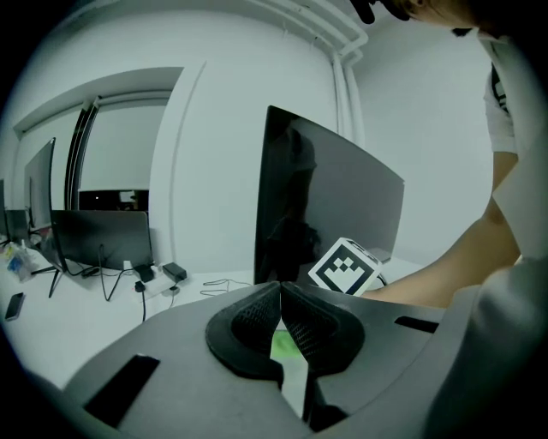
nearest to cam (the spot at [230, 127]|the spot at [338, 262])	the spot at [338, 262]
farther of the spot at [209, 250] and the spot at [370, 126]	the spot at [370, 126]
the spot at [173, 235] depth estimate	49.4 cm
